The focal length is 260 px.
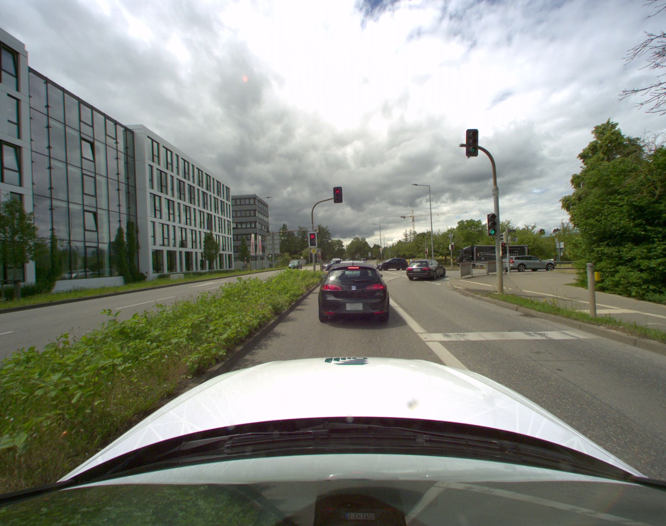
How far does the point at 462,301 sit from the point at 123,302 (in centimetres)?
1320

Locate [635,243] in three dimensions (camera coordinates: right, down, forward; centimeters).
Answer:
(1164, -74, 962)

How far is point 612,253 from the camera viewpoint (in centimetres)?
967

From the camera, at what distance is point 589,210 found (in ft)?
35.6

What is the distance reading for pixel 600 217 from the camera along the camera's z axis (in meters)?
11.0

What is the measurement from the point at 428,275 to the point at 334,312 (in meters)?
12.9

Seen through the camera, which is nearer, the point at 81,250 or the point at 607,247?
the point at 607,247

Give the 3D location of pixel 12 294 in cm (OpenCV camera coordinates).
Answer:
(-2163, 209, 1857)

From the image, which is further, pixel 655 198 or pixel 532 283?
pixel 532 283

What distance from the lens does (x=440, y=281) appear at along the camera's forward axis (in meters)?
16.6

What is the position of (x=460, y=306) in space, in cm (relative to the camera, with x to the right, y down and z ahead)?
(404, 135, 815)

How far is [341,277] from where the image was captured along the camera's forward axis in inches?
265

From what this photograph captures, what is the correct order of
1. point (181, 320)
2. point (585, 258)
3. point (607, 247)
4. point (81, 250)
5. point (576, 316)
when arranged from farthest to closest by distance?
point (81, 250) → point (585, 258) → point (607, 247) → point (576, 316) → point (181, 320)

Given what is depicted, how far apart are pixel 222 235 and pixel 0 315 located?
45785 millimetres

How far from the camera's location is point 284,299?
823 cm

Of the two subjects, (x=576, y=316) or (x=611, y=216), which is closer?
(x=576, y=316)

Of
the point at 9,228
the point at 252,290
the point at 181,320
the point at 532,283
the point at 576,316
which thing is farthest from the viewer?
the point at 9,228

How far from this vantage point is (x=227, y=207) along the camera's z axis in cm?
5538

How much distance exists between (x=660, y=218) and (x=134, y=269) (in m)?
41.5

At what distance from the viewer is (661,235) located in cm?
857

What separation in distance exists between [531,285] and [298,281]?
11.6 meters

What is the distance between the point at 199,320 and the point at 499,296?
8634mm

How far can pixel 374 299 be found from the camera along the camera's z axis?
19.5ft
